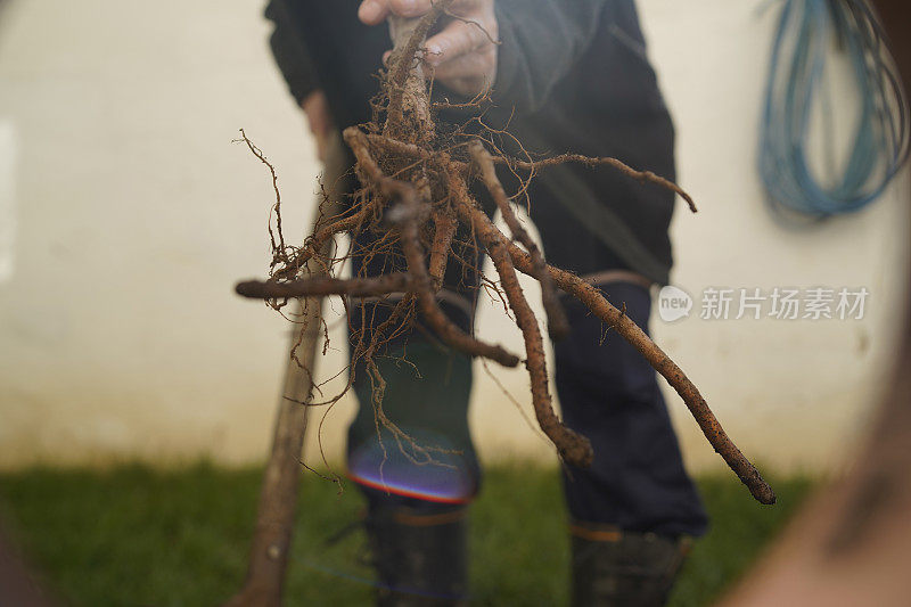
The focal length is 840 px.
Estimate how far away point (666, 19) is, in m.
1.067
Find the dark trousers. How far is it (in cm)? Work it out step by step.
Position in the image: (581, 386)
Opposite edges: (355, 386), (670, 424)
Span in pixels = √((670 - 355)² + (424 - 386)²) = 317 px
Physical span ≈ 47.0 cm
Distance from the camera = focal length · physical span / span in pixels = 840 · 47.0 / 317 = 124.5 cm
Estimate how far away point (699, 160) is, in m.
1.123
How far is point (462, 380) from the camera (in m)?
1.355
